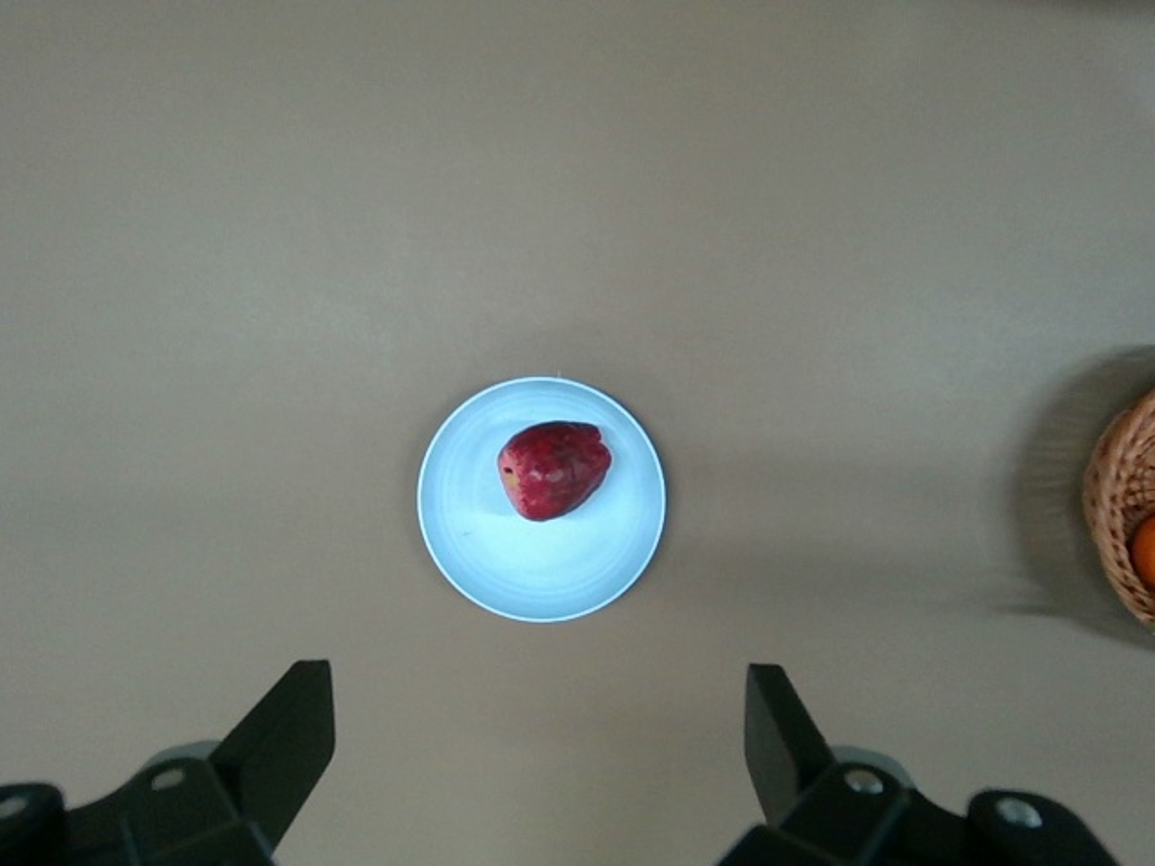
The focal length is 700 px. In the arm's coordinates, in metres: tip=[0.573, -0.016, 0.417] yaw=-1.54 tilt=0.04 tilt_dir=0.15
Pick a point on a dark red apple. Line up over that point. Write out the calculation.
Dark red apple: at (551, 468)
Spot straight below the gripper: (573, 502)
Offset right in the picture ≈ -0.014 m
Offset up in the picture ≈ 0.027 m
Picture right, in the arm's axes = (cos(yaw), sin(yaw)) = (cos(-1.54), sin(-1.54)) = (0.031, -1.000)
Picture up, in the arm's axes = (-sin(yaw), cos(yaw)) = (1.000, 0.031)
Move = offset right × picture right + offset up × picture up = -0.014 × (0.031, -1.000) + 0.027 × (1.000, 0.031) = (0.027, 0.015) m
Goal = tip + move = (0.573, -0.016) + (0.027, 0.015) = (0.600, -0.001) m
Distance to move = √(0.027² + 0.015²) = 0.031 m
Lined up before moving (within 0.02 m)? 0.031 ≥ 0.02, so no
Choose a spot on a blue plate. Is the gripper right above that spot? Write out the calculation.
Blue plate: at (554, 569)
Spot straight below the gripper: (573, 502)
Offset right in the picture ≈ -0.017 m
Offset up in the picture ≈ -0.064 m
Picture right, in the arm's axes = (cos(yaw), sin(yaw)) = (cos(-1.54), sin(-1.54)) = (0.031, -1.000)
Picture up, in the arm's axes = (-sin(yaw), cos(yaw)) = (1.000, 0.031)
Move = offset right × picture right + offset up × picture up = -0.017 × (0.031, -1.000) + (-0.064) × (1.000, 0.031) = (-0.065, 0.015) m
Goal = tip + move = (0.573, -0.016) + (-0.065, 0.015) = (0.508, -0.001) m
Distance to move = √((-0.065)² + 0.015²) = 0.067 m
Lined up (within 0.02 m)? 0.067 ≥ 0.02, so no
